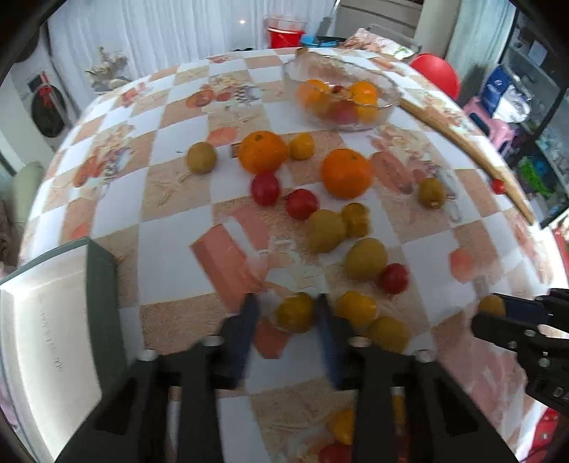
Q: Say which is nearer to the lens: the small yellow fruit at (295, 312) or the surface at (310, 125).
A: the small yellow fruit at (295, 312)
